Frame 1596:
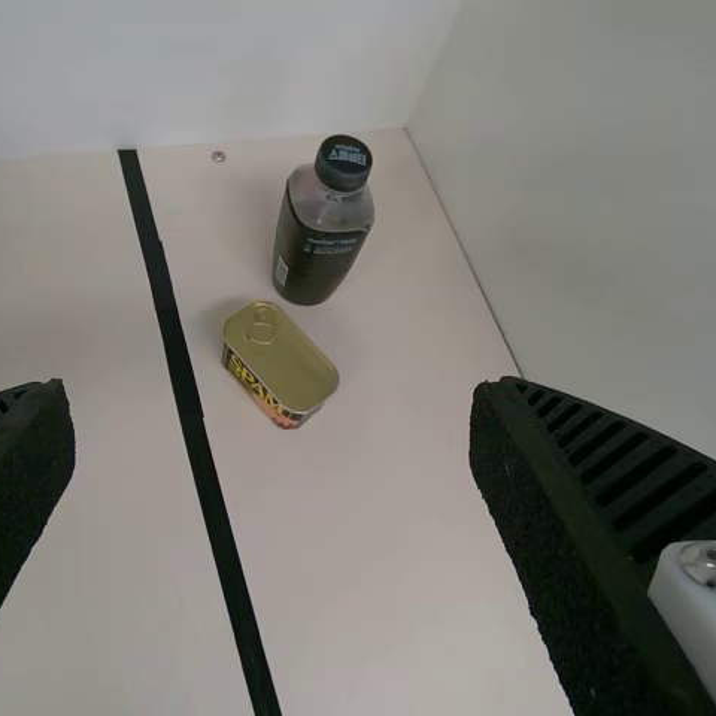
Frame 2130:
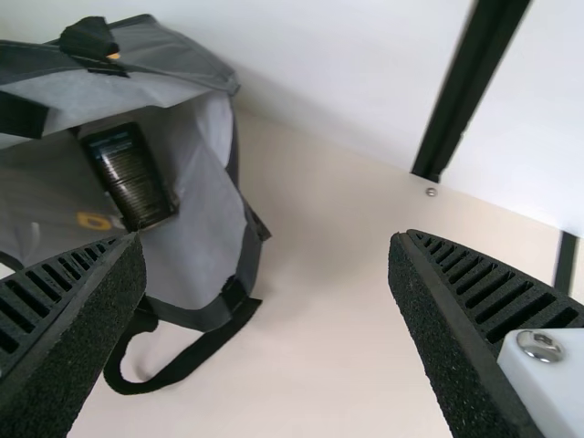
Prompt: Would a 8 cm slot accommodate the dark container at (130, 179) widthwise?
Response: Yep.

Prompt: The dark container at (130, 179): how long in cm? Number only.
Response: 12

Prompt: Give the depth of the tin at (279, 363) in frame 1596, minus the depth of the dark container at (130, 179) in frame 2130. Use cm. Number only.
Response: 7

